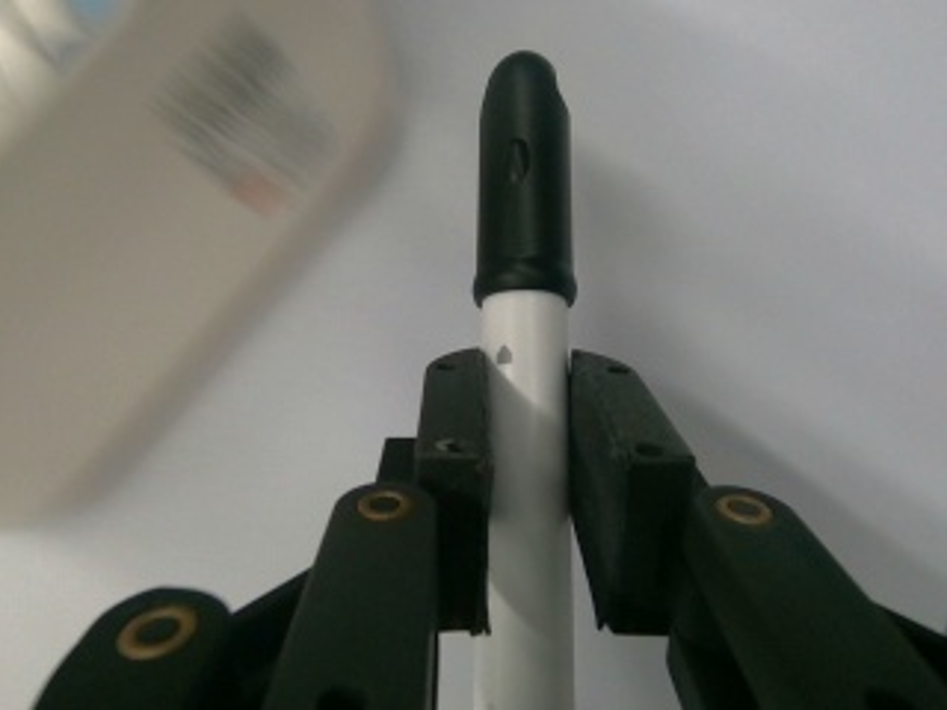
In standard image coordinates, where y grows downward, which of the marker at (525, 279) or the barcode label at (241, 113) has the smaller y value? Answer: the barcode label
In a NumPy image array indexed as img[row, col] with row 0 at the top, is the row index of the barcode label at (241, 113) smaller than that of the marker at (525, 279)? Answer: yes
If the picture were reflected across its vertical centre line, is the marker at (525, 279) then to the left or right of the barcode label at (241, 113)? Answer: left
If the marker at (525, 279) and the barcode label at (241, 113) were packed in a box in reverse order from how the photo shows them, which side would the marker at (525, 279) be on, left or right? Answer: left
